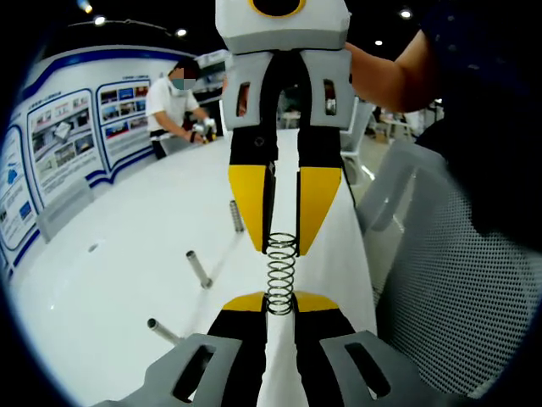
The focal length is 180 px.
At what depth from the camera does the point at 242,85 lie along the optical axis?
8.9cm

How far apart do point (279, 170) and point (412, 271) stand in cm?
48.0

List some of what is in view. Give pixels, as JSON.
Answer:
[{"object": "mesh chair", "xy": [457, 281]}]

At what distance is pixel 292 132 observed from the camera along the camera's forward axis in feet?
4.209

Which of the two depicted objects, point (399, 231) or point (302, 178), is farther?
point (399, 231)

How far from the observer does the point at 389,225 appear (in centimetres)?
23.1

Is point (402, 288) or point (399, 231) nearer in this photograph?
point (402, 288)

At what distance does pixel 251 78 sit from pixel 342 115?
0.058 metres

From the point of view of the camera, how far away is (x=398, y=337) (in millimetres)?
126

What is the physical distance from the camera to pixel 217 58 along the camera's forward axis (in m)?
1.773

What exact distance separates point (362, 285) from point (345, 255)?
0.182 feet

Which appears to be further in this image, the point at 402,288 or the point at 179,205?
the point at 179,205

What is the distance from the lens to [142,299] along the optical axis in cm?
18.0

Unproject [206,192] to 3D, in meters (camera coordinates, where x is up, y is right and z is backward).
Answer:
(0.041, -0.189, -0.464)

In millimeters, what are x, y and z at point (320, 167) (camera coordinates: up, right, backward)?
(19, 21, -82)

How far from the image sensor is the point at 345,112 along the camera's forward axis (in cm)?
8.0

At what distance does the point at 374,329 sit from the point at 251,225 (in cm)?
17.6

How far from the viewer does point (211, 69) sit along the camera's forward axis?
2.027m
